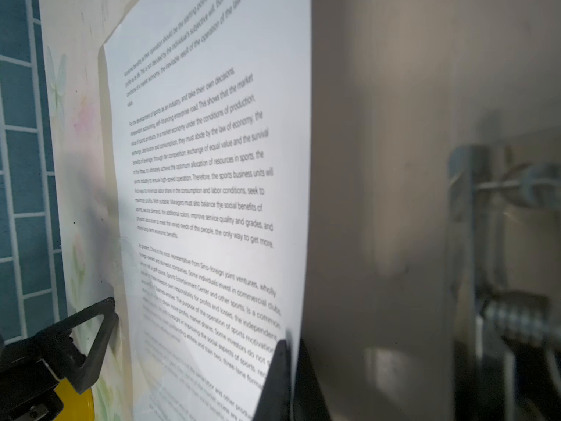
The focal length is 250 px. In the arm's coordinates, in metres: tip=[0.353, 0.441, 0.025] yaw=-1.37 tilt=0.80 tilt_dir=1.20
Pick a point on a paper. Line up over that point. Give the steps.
Paper: pixel (209, 47)
Going straight down, the gripper lands at: (292, 344)
Gap right in the image ~ -0.041 m
Gap up in the image ~ 0.116 m
Image right, in the arm's axes = (cos(yaw), sin(yaw)) = (cos(-1.37), sin(-1.37)) = (0.199, -0.980)
Image up, in the arm's axes = (-sin(yaw), cos(yaw)) = (0.980, 0.199)
Move = gap right * image right + gap up * image up = -0.041 * (0.199, -0.980) + 0.116 * (0.980, 0.199) = (0.106, 0.063) m
Goal = tip + move = (0.353, 0.441) + (0.106, 0.063) = (0.459, 0.504) m
Distance to move = sqrt(0.106**2 + 0.063**2) = 0.123 m
Already lined up (within 0.02 m)? 0.123 >= 0.02, so no
